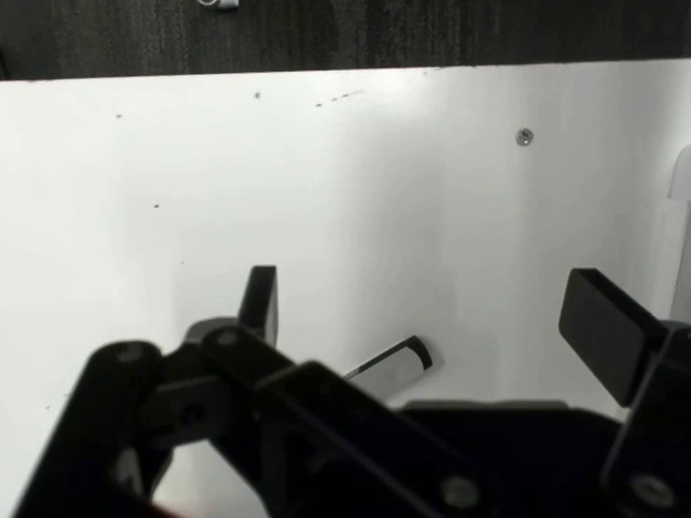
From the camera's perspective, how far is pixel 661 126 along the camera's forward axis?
25.3cm

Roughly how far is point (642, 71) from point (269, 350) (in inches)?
9.01

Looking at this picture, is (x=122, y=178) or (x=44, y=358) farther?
(x=44, y=358)

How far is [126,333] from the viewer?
0.267m

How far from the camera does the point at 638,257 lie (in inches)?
10.52

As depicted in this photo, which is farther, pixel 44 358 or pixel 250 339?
pixel 44 358

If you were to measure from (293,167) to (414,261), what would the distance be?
7.5cm

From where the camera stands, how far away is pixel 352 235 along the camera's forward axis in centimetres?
25.9

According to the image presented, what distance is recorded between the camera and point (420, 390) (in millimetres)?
281

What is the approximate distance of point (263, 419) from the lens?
95 millimetres

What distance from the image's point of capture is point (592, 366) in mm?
147

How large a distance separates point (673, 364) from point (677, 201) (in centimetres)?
19.2

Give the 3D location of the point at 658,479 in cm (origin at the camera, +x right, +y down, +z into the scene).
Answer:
(4.1, 2.9, 7.1)

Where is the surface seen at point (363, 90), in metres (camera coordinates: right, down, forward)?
(0.008, -0.077, 0.243)

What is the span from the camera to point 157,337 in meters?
0.268

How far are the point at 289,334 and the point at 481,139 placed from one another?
0.439 feet

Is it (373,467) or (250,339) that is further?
(250,339)

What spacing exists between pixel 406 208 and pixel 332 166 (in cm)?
4.1

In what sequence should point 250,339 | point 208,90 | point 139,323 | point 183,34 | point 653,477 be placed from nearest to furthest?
point 653,477, point 250,339, point 208,90, point 139,323, point 183,34

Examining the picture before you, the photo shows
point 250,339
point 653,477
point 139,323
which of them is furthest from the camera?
point 139,323

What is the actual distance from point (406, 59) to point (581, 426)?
0.994 m

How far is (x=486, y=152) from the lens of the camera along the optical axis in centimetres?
25.2

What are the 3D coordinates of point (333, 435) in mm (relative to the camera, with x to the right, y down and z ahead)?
(-2, 27, 80)
